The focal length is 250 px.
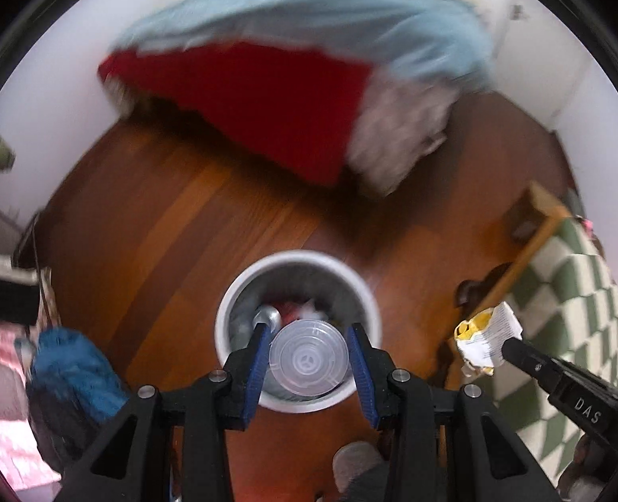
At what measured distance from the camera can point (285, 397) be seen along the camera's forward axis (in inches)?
12.80

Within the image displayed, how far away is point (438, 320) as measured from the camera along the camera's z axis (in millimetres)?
611

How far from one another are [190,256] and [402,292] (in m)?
0.630

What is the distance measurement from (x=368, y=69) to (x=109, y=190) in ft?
3.627

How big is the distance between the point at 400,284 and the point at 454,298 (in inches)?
7.44

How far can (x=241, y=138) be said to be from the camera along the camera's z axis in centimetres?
71.9

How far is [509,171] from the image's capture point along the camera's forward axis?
0.900 m

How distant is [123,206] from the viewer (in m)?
0.769

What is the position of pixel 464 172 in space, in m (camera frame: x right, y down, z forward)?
(0.656, -0.342, 0.853)

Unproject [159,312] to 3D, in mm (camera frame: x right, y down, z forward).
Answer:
(-439, 176, 609)

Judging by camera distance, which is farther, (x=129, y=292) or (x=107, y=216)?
(x=107, y=216)

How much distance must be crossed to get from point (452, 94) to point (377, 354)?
52.9 centimetres

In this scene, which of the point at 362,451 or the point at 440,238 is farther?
the point at 440,238

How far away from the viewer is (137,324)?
1.933 ft

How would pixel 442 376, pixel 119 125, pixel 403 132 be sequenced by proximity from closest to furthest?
pixel 403 132 → pixel 442 376 → pixel 119 125

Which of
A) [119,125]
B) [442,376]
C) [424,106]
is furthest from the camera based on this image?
[119,125]

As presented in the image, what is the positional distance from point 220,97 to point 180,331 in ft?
2.294

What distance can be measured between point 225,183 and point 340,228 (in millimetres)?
427

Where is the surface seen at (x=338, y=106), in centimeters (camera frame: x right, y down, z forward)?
(6.4, -31.3, 46.0)

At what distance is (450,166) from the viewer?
86.0 centimetres

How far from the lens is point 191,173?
2.686 feet

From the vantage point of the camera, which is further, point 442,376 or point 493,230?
point 493,230

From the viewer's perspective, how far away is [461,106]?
1110 millimetres
